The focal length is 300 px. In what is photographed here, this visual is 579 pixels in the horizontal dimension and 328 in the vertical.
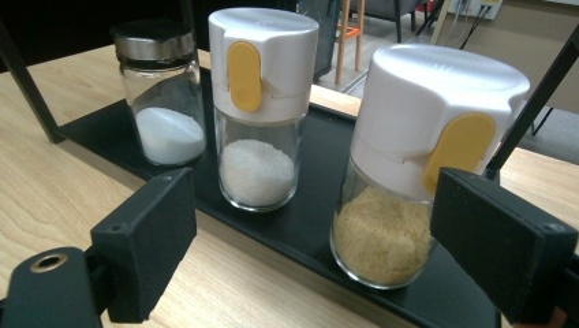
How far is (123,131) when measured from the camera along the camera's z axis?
0.292m

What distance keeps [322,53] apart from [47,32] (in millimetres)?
1478

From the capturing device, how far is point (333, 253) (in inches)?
7.36

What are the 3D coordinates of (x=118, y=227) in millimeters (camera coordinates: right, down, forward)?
(-36, 13, 63)

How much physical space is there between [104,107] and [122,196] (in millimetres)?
140

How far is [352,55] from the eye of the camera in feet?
7.848

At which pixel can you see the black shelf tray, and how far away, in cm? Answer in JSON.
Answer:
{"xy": [307, 226], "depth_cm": 21.5}

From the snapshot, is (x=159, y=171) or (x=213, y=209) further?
(x=159, y=171)

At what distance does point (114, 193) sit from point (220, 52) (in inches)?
6.61

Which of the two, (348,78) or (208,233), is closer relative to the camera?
(208,233)

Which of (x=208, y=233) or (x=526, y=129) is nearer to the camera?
(x=208, y=233)

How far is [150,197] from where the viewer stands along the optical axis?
0.075 meters

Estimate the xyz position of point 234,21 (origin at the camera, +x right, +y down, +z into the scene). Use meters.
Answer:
(-0.028, -0.074, 0.151)

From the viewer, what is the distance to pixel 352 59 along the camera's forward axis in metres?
2.330

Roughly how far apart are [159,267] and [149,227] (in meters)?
0.012

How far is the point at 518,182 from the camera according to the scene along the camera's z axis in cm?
28.6

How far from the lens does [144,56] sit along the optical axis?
0.652ft

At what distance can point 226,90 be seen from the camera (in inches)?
6.24
